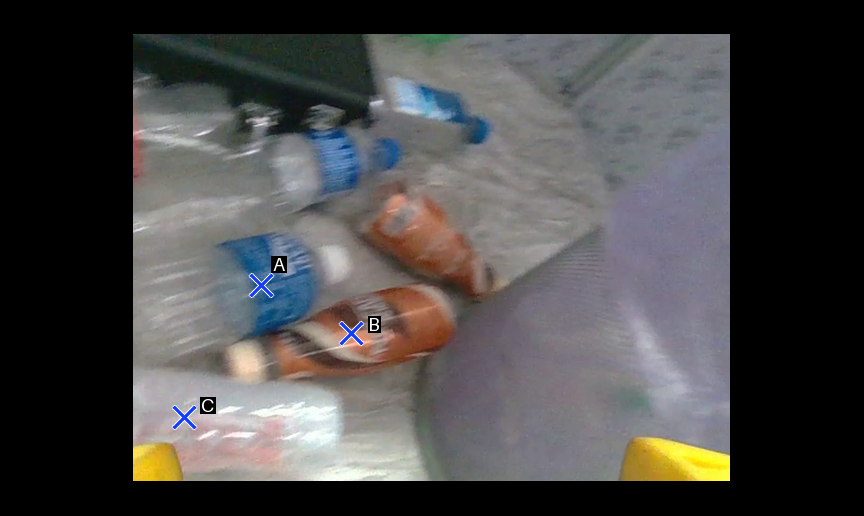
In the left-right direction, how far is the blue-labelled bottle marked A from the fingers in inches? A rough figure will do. Looks like 3 inches to the left.
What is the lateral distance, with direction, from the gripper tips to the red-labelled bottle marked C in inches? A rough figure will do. 4 inches to the left, roughly.
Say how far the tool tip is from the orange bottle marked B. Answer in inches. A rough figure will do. Close to 9 inches.
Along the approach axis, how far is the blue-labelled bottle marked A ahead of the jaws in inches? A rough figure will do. 7 inches from the fingertips.
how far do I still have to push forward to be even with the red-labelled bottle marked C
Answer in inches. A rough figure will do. Around 5 inches forward.
